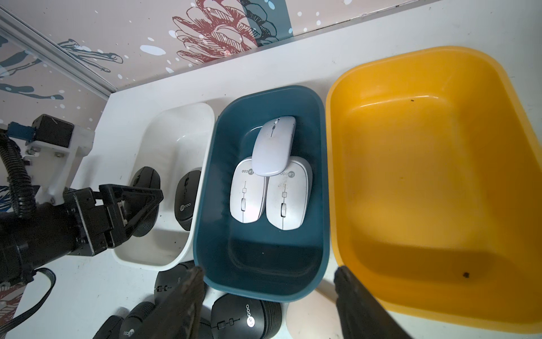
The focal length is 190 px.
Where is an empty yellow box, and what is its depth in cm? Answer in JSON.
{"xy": [425, 176], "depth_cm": 22.9}
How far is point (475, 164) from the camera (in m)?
0.21
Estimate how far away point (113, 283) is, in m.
0.35
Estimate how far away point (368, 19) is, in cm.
35.0
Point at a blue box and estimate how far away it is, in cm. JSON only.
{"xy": [264, 264], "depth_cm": 26.0}
